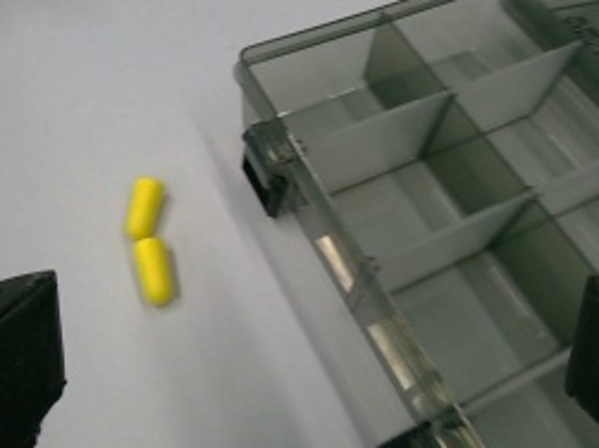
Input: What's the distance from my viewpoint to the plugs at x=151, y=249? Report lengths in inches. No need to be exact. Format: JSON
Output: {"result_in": 7}
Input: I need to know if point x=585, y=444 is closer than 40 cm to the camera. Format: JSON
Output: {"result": true}
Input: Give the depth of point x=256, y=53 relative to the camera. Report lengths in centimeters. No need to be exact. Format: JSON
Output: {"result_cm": 20}
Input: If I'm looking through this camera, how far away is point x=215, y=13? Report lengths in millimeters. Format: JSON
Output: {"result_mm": 270}
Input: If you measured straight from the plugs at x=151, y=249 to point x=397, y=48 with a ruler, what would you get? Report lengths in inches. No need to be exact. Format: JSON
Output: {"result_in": 5}
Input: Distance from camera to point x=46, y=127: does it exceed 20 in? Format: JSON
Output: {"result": false}
